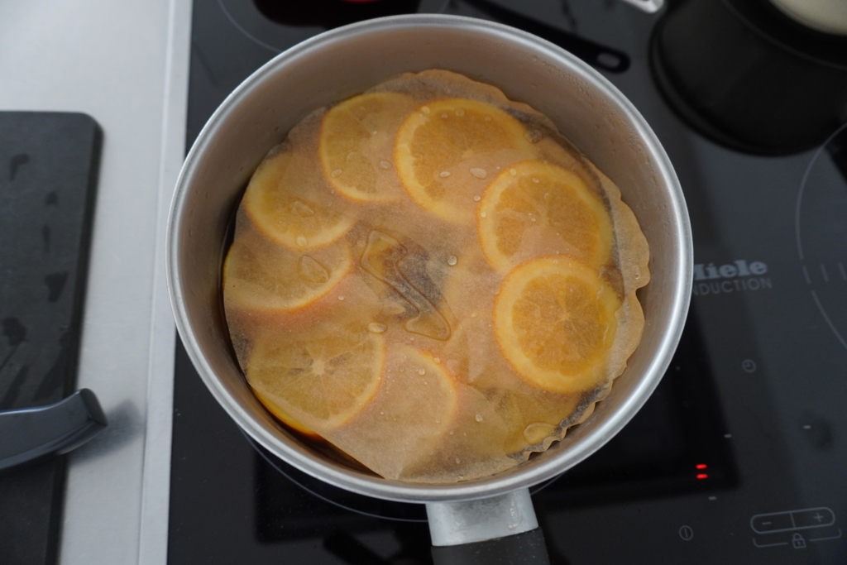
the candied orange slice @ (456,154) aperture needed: 0.06 m.
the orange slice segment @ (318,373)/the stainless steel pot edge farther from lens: The orange slice segment.
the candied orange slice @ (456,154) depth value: 0.32 m.
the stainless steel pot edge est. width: 0.20 m.
